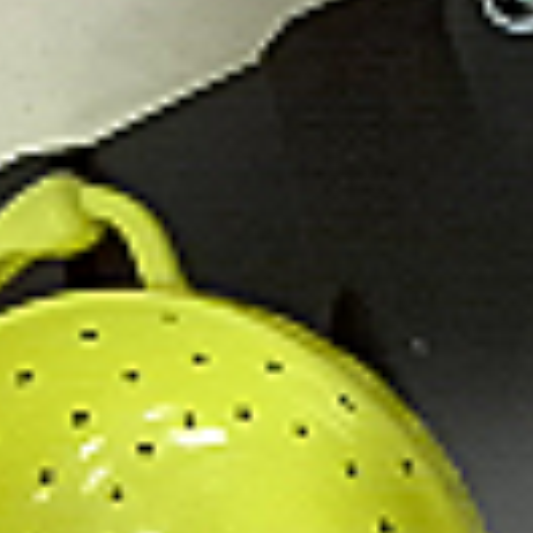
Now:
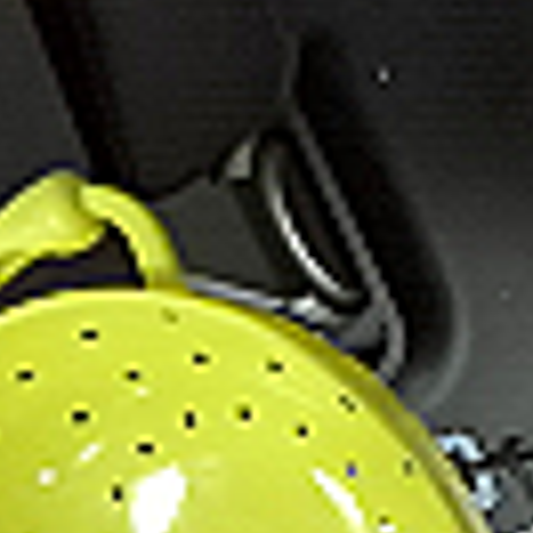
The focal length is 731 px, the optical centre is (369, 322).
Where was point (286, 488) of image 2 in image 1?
moved
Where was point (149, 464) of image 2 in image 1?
moved
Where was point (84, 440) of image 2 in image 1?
moved
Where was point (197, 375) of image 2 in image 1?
on the gripper
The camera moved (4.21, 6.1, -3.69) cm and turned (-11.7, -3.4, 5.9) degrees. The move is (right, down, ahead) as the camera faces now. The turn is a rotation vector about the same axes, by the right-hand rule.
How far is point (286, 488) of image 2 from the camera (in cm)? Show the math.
In image 1: it moved, so can't triangulate
Depth ≈ 15.6 cm
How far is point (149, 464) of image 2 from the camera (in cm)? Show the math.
In image 1: it moved, so can't triangulate
Depth ≈ 15.9 cm
